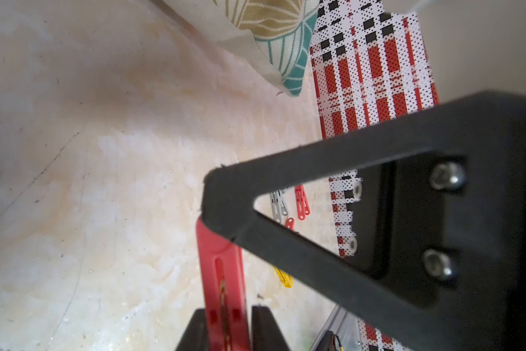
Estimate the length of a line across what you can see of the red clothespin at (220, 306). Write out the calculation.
True size ≈ 1.3 cm
Opposite edges: (205, 308), (245, 303)
Apparent size = sqrt((245 - 205)^2 + (308 - 303)^2) = 40 px
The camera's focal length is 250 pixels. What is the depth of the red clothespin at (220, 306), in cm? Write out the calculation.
Distance from the camera = focal length * true size / apparent size = 250 * 1.3 / 40 = 8.1 cm
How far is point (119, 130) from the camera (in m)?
0.191
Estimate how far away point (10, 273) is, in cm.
13.2
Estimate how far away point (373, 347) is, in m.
0.618
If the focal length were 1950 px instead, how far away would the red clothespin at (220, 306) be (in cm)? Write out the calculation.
Distance from the camera = focal length * true size / apparent size = 1950 * 1.3 / 40 = 63.4 cm
